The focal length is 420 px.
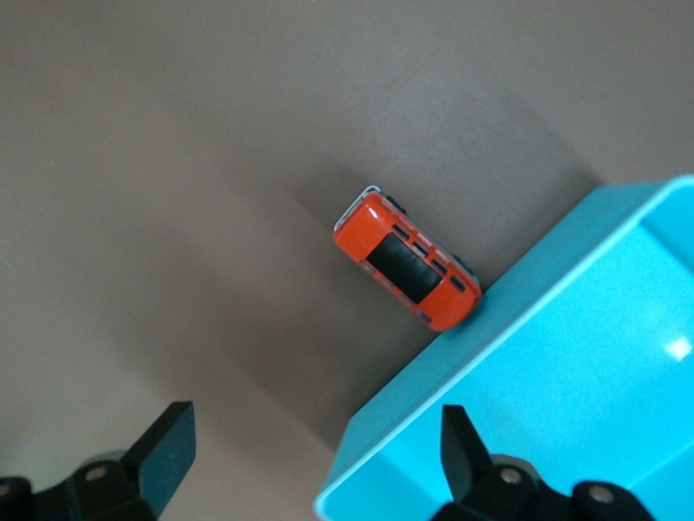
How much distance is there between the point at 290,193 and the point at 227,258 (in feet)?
0.266

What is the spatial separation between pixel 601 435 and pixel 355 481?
217 millimetres

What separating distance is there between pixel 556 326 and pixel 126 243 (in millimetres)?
379

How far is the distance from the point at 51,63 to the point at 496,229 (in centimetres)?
38.8

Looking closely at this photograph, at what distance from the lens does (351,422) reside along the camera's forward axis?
37.1 cm

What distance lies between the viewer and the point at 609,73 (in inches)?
11.68

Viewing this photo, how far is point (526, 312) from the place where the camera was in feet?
0.815

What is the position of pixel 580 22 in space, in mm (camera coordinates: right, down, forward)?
(162, -168, 292)

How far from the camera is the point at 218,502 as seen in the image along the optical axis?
1.411ft

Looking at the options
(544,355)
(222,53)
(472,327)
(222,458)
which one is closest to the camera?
(472,327)

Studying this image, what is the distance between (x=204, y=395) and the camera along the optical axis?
1.316 feet

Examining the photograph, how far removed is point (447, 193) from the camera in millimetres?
330

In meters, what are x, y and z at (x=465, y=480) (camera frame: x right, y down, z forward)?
(0.033, 0.061, 0.117)

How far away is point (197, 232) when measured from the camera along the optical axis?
0.363m

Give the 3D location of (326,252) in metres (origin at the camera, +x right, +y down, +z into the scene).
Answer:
(-0.019, -0.008, 0.353)

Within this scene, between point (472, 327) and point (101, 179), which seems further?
point (101, 179)

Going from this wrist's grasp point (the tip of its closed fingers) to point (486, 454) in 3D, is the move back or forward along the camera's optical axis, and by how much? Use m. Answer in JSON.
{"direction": "back", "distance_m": 0.047}

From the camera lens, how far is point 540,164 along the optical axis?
1.039 feet

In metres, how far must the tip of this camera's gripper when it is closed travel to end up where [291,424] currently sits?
0.255

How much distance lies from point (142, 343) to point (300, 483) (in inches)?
8.09

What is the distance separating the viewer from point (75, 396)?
16.56 inches

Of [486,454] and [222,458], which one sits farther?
[222,458]

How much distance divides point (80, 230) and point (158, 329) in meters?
0.113

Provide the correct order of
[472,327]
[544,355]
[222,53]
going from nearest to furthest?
[472,327] < [222,53] < [544,355]

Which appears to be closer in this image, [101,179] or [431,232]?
[431,232]

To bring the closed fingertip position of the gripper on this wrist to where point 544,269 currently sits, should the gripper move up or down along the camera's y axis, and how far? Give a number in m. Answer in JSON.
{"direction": "up", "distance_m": 0.055}

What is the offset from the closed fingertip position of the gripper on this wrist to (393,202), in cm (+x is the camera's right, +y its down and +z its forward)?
(4.5, -10.7, 16.6)
